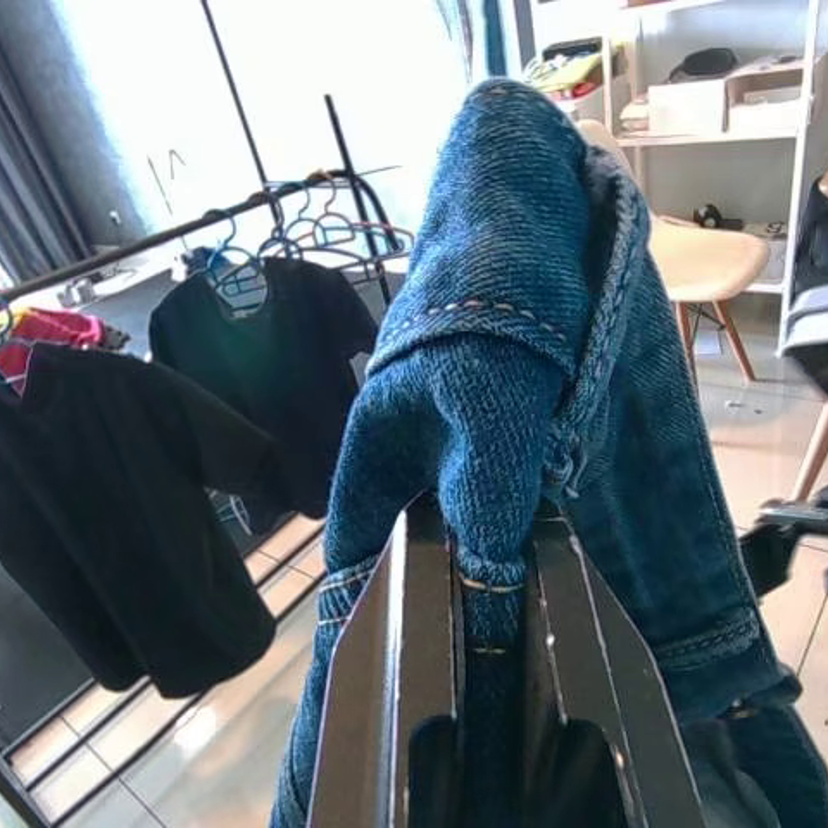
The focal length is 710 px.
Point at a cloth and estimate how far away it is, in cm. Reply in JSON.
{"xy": [71, 482], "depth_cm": 86.3}
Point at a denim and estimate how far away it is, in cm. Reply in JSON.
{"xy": [528, 370], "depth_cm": 8.9}
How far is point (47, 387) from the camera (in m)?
0.849
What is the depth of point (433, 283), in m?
0.101
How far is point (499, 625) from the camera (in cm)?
7.9
